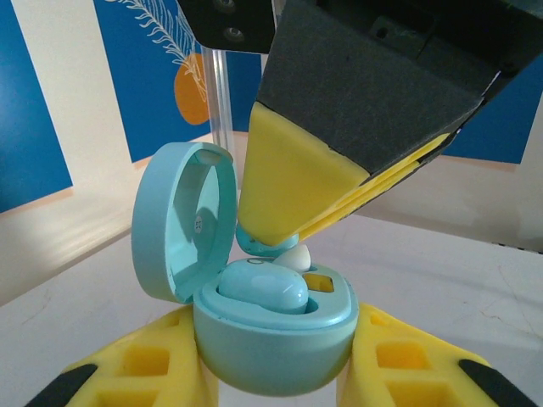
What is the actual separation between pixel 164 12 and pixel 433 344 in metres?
0.774

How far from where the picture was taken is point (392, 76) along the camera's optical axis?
81mm

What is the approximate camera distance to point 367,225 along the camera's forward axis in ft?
2.170

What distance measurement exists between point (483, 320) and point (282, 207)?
1.514ft

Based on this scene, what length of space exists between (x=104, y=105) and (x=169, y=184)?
62.8 centimetres

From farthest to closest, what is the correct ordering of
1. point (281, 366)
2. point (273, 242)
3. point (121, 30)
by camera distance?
point (121, 30) → point (273, 242) → point (281, 366)

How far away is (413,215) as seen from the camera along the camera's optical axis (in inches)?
28.32

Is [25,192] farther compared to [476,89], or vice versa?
[25,192]

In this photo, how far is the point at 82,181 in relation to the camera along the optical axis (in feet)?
1.933

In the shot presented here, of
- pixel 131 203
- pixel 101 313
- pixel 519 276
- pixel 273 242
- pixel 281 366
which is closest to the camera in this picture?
pixel 281 366

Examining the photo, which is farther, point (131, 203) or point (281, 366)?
point (131, 203)

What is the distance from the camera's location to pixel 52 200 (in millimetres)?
549

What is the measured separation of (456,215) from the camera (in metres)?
0.672

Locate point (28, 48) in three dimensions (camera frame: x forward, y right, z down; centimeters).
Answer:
(48.2, -35.6, -22.4)

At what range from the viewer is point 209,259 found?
0.347 ft

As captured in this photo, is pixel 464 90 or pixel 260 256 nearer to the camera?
pixel 464 90

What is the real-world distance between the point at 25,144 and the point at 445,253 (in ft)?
2.284

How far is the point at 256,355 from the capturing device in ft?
0.207

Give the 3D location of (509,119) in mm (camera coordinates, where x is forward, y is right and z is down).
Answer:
(564, 405, -140)

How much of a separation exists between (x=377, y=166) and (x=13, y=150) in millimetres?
583

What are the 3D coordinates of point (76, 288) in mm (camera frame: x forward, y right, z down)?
(520, -307, 137)

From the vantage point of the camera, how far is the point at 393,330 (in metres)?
0.072
